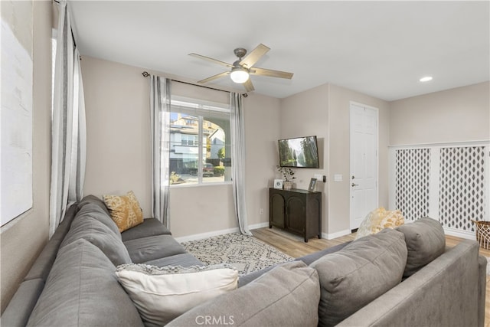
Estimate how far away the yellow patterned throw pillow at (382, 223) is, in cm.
178.5
